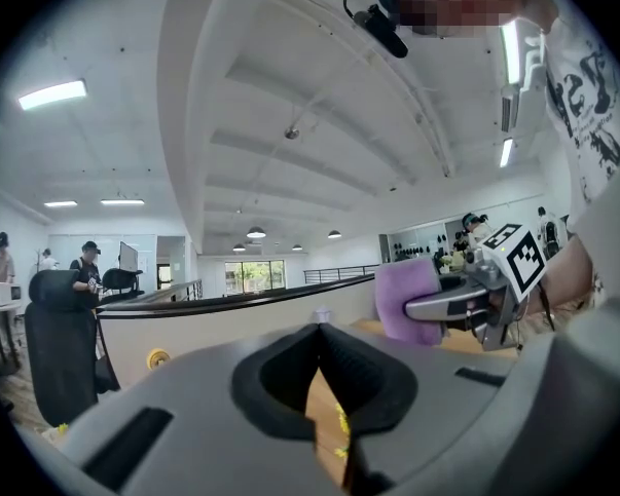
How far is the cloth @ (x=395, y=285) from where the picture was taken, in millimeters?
195mm.
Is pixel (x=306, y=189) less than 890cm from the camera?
Yep.
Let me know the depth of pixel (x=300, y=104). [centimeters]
179.3cm.
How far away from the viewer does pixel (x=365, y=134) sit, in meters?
2.561m.
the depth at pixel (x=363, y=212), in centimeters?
564.9cm.
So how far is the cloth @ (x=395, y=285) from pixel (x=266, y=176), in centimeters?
415.3cm.
